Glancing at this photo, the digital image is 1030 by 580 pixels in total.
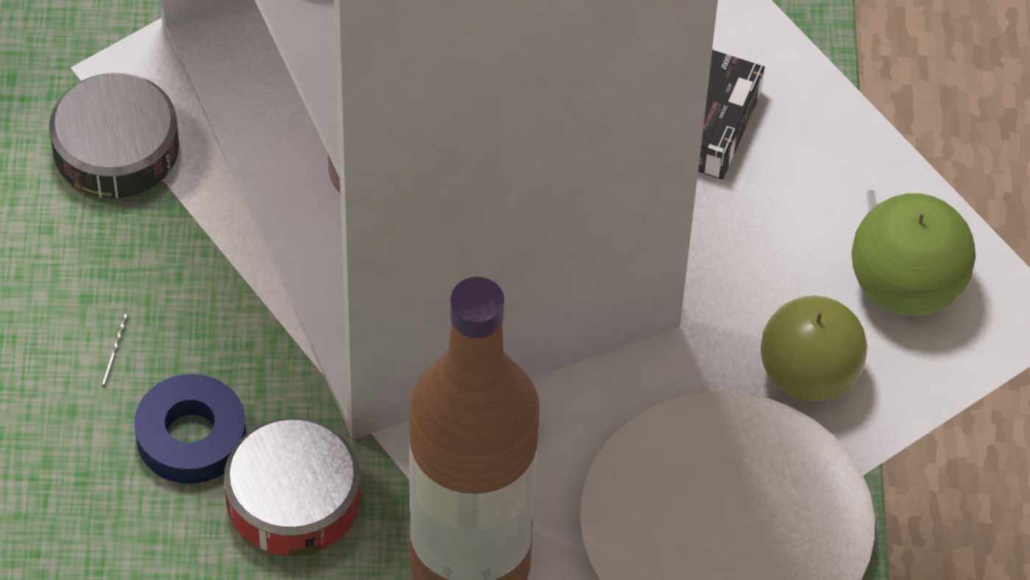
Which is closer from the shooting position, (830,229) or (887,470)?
(830,229)

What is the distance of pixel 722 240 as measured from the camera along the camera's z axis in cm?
235.1

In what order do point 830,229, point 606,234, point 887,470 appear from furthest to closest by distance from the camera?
point 887,470 → point 830,229 → point 606,234

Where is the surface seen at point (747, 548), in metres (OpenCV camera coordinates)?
(0.147, 0.163, 2.218)

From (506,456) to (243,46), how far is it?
49.6 cm

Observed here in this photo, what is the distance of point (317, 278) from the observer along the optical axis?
7.602ft

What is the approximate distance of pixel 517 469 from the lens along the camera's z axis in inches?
81.23

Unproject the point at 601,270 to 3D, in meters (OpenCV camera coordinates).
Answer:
(0.054, -0.012, 2.214)

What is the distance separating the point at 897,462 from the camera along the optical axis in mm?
3303

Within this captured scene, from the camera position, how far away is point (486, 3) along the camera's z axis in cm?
193.3

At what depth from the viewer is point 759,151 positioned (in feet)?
7.846

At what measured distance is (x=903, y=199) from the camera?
2289 millimetres

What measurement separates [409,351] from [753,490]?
0.239m

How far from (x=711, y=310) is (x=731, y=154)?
12.0 centimetres

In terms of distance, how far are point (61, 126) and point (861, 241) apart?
1.759 ft

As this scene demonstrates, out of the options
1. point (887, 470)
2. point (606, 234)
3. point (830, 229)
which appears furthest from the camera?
point (887, 470)

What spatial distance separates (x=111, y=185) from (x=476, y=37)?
46.2 centimetres

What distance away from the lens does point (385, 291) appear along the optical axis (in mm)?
2130

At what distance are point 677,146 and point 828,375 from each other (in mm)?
204

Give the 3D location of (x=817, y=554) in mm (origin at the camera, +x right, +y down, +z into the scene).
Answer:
(190, 166, 2213)

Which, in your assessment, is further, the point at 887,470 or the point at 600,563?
the point at 887,470

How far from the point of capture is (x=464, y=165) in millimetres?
2054
